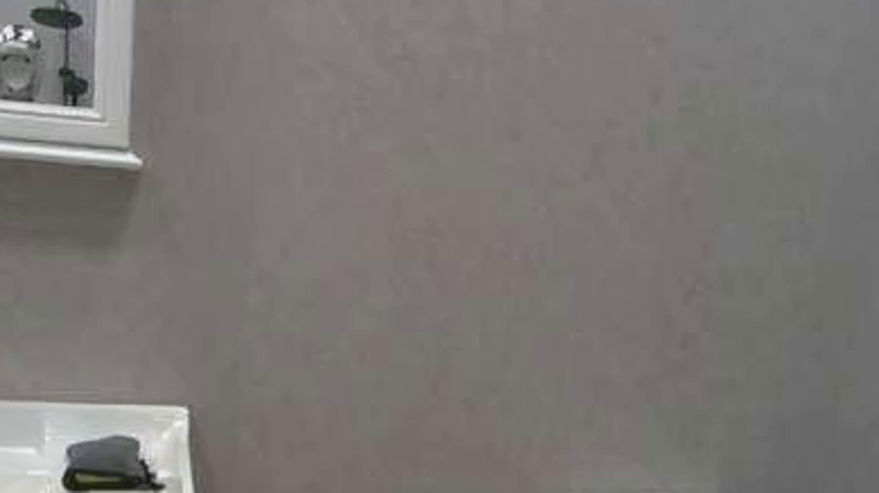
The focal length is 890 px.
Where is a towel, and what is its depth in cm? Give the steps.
Position in the image: (109, 464)
Edges: (65, 464), (145, 462)
Size in pixels = √((145 - 65)² + (464 - 462)²) = 80 px
True size ≈ 8.7 cm
Depth = focal length × true size / size in pixels = 890 × 8.7 / 80 = 96.8 cm
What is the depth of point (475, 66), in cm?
113.8
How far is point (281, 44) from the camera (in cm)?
109.8
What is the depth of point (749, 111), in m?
1.211
